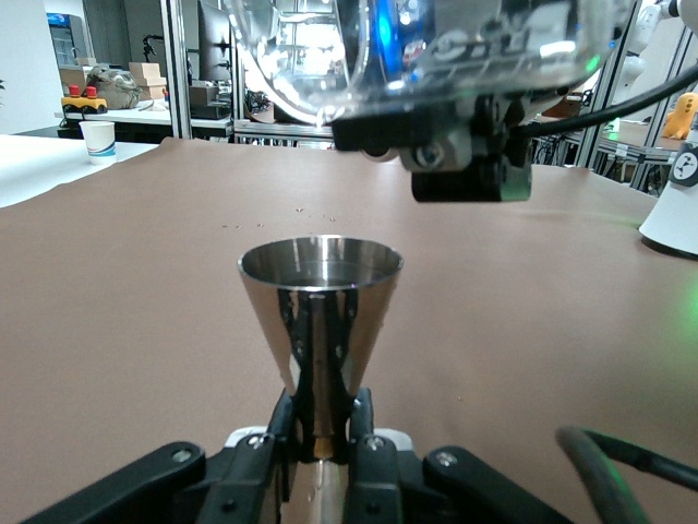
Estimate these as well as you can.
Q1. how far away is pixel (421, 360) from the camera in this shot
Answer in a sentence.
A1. The scene depth at pixel (421, 360) is 33.8 cm.

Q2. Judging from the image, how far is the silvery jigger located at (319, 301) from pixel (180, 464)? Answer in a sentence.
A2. Pixel (180, 464) lies at a distance from the silvery jigger located at (319, 301) of about 5.6 cm.

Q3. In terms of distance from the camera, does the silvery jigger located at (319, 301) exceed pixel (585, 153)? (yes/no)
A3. No.

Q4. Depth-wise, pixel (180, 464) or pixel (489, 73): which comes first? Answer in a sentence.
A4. Between pixel (180, 464) and pixel (489, 73), the lens is nearest to pixel (180, 464).

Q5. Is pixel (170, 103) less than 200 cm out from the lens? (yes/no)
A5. Yes.

